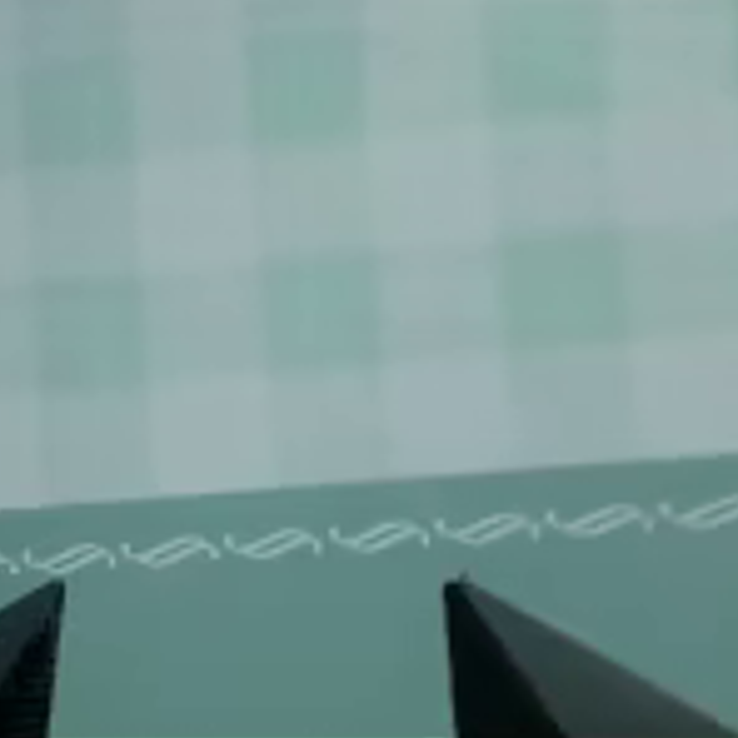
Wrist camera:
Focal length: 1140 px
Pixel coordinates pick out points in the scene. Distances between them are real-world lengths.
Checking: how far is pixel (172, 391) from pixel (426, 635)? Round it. Straight line: 12 cm.
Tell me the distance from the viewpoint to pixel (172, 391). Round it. I'd say 39 cm.
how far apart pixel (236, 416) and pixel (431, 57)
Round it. They're about 14 cm apart.
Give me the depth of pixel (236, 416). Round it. 39 cm, roughly.
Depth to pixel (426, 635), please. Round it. It's about 38 cm away.
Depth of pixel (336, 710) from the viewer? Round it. Roughly 38 cm from the viewpoint.
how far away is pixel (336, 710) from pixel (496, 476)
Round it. I'd say 10 cm.
